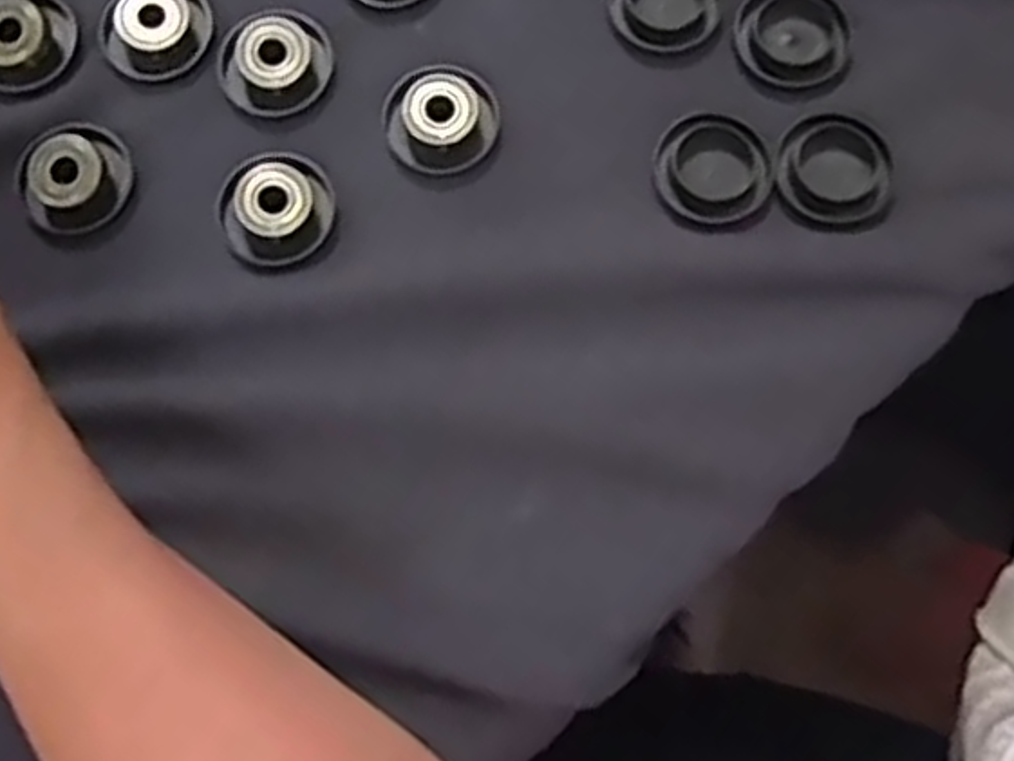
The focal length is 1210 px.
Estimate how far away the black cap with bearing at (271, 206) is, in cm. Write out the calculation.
Edges: (277, 155), (277, 271)
Real size ~ 3.3 cm
Size in the image = 271 - 155 = 116 px
Distance from the camera = focal length * real size / size in the image = 1210 * 3.3 / 116 = 34.4 cm
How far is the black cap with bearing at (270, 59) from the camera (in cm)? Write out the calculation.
Edges: (220, 65), (334, 65)
Real size ~ 3.4 cm
Size in the image = 334 - 220 = 114 px
Distance from the camera = focal length * real size / size in the image = 1210 * 3.4 / 114 = 36.1 cm
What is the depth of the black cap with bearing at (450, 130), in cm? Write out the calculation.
Edges: (386, 123), (500, 123)
Real size ~ 3.3 cm
Size in the image = 500 - 386 = 114 px
Distance from the camera = focal length * real size / size in the image = 1210 * 3.3 / 114 = 35.0 cm
